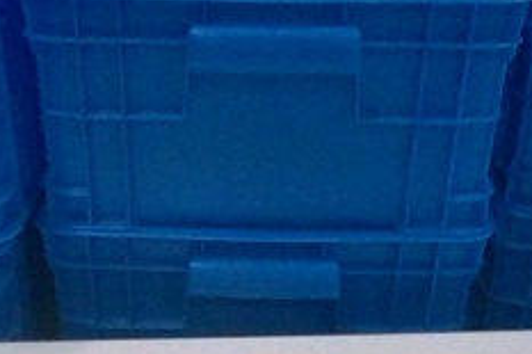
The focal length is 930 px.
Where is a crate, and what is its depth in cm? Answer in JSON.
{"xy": [293, 103], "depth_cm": 58.0}
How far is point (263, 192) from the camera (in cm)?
61.4
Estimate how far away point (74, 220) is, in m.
0.625
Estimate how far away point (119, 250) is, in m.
0.632
